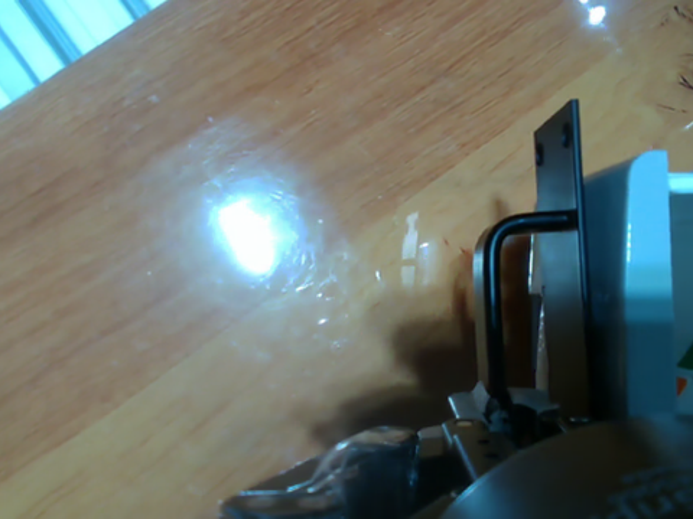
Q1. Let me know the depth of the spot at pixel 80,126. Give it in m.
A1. 0.363 m.

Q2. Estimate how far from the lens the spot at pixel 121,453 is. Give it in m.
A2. 0.358 m.

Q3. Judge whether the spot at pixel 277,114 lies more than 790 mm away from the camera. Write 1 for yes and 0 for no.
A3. 0

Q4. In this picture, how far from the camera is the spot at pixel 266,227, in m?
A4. 0.366 m.

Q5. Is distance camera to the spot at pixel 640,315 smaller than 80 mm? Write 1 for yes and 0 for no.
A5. 0

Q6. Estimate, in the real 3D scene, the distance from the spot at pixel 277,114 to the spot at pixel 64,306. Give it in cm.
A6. 15.4 cm.

